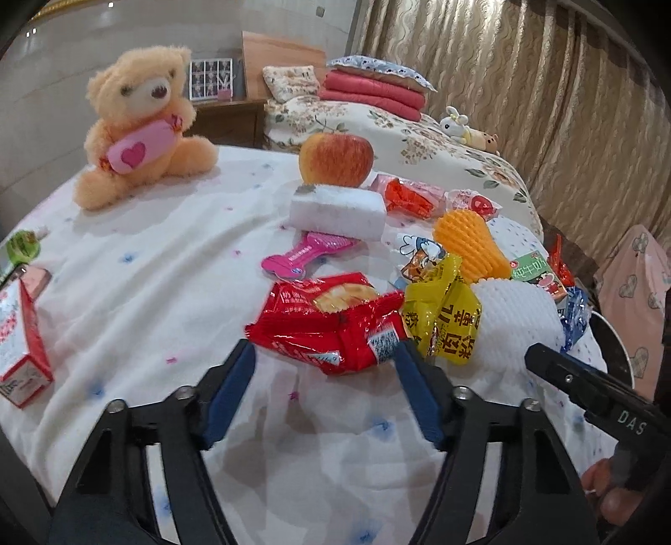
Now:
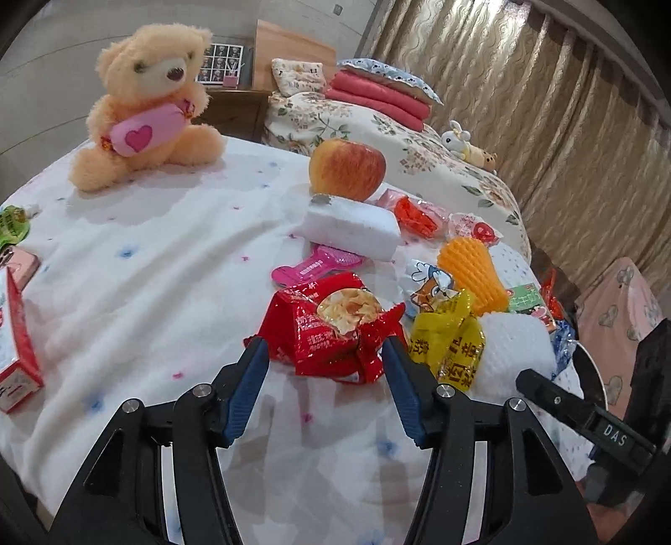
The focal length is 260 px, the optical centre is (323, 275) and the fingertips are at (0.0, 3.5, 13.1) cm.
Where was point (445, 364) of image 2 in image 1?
[438, 335]
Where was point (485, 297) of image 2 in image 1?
[484, 267]
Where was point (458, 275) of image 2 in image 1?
[453, 247]
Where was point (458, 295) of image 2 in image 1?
[441, 259]
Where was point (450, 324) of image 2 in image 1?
[438, 292]
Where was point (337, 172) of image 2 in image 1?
[324, 163]
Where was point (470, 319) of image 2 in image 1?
[460, 284]
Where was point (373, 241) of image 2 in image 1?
[359, 221]
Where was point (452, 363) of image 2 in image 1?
[446, 333]
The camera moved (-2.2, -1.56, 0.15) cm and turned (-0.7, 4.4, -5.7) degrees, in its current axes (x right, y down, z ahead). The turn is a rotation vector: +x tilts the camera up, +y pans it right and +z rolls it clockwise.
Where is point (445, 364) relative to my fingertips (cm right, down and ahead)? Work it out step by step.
Same point in image 1: (438, 335)
Lens distortion: too large to triangulate
Depth by eye ≈ 13.3 cm
Right of the camera ≈ 7.2 cm
Down from the camera ≈ 5.2 cm
Offset = (right, down, depth) - fingertips = (7.2, 5.2, 13.3) - (0.0, 3.5, 13.1) = (7.2, 1.7, 0.2) cm
Is that point where the fingertips would close? no
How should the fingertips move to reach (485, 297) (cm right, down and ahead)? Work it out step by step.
Same point in image 1: (484, 267)
Lens distortion: too large to triangulate
Depth by eye ≈ 19.5 cm
Right of the camera ≈ 14.3 cm
Down from the camera ≈ 2.0 cm
Offset = (right, down, depth) - fingertips = (14.3, 2.0, 19.5) - (0.0, 3.5, 13.1) = (14.3, -1.5, 6.4) cm
Is that point where the fingertips would close? no
